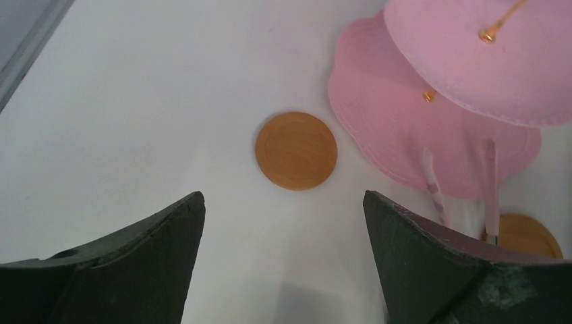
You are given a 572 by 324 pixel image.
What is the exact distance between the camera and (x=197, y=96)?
33.0 cm

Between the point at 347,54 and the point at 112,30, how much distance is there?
28.5 centimetres

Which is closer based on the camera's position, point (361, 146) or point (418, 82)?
point (361, 146)

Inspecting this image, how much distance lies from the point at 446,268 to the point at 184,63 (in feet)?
1.13

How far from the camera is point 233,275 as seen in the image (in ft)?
0.91

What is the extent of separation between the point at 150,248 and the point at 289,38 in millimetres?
336

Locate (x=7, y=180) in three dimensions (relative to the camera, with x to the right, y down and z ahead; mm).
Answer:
(-276, 17, 283)

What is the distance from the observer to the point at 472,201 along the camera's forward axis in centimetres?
32.4

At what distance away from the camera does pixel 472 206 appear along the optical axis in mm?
323

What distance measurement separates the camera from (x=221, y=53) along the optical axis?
0.35 metres

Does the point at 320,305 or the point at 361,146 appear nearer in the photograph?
the point at 320,305

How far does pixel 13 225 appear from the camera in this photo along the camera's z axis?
27.2cm

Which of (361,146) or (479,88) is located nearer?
(479,88)

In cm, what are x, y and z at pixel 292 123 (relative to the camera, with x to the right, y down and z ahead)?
(0.6, -4.4, 32.5)

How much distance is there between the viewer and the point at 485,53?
254 millimetres

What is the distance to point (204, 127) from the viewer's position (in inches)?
12.59

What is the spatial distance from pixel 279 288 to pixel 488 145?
290mm

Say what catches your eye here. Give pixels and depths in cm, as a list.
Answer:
- stand [432,135]: 33.9 cm
- round brown coaster [296,150]: 31.6 cm
